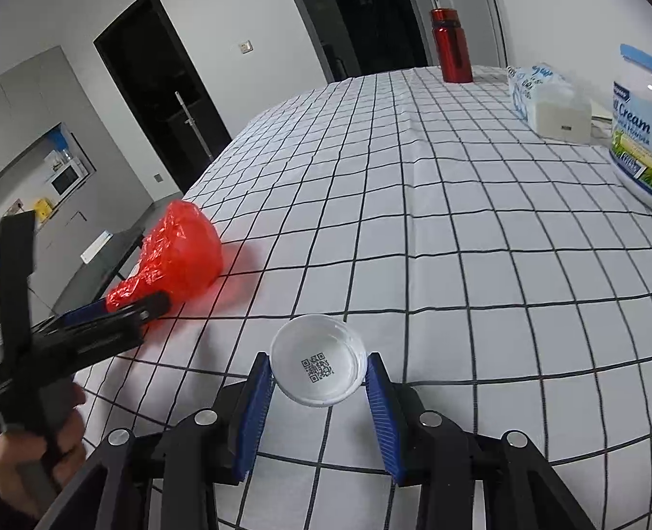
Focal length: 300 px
<question>I'm trying to tell which is farther from the camera, the small white plastic cap near (319, 359) or the bag near (177, 256).</question>
<answer>The bag</answer>
<question>From this vantage point, how far off is the point at (208, 491) in mm? No need to be exact.</question>
<answer>46 millimetres</answer>
<question>how far away is the point at (154, 338) from the camera in this shot
(in mm) No need to be exact.</question>
<answer>227 millimetres</answer>
<question>Okay, how far behind the point at (184, 253) does the point at (103, 220) sit in mm? No need to be exact.</question>
<answer>1979 millimetres</answer>
<question>ok so the point at (224, 408) and the point at (420, 235), which one is further away from the camera in this shot</question>
<answer>The point at (420, 235)</answer>
<question>How far from the small white plastic cap near (319, 359) is the point at (224, 408) in mm? No need to be exact.</question>
<answer>52 millimetres</answer>
<question>The point at (389, 382) is how far from the camera in mm? No need to be exact.</question>
<answer>92 millimetres</answer>
